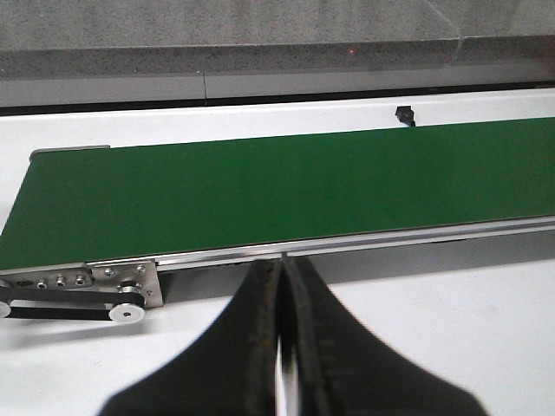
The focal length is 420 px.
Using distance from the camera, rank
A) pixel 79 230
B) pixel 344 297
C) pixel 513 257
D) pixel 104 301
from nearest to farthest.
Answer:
pixel 104 301, pixel 79 230, pixel 344 297, pixel 513 257

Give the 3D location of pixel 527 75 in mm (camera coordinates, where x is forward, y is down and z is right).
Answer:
(683, -180, 397)

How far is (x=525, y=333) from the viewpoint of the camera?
1.263 ft

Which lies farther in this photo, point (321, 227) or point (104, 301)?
point (321, 227)

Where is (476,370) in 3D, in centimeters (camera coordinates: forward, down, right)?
(35.9, 15.2, 16.6)

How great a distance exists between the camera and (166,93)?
61.7cm

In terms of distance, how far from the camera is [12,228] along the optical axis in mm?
366

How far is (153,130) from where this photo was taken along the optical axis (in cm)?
58.8

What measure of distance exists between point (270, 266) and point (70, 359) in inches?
12.67

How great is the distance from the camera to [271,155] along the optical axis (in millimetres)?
447

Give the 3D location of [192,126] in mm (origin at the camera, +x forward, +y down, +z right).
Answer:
(597, -87, -121)

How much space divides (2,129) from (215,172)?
349mm

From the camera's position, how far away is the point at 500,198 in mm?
409

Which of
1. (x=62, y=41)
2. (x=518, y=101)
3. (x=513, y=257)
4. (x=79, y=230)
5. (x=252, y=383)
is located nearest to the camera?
(x=252, y=383)

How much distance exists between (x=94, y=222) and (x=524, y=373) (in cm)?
38.7

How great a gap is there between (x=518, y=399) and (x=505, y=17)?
0.571 m

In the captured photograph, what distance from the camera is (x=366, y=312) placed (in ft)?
1.302

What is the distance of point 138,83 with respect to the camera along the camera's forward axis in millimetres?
599

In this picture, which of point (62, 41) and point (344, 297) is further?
point (62, 41)

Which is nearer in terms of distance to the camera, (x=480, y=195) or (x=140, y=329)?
(x=140, y=329)

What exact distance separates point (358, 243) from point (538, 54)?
49.7 cm

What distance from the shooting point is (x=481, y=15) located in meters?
0.675

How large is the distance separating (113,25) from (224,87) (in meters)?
0.173
